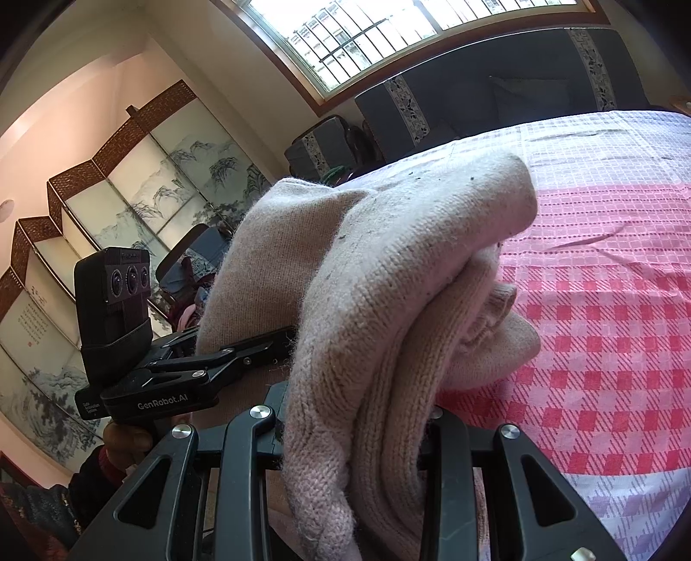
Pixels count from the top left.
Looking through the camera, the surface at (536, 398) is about 5 inches away.
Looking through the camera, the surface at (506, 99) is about 27 inches away.
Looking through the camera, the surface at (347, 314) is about 3 inches away.
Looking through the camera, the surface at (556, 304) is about 6 inches away.
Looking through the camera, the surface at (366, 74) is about 45 inches away.
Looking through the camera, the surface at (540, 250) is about 8 inches away.
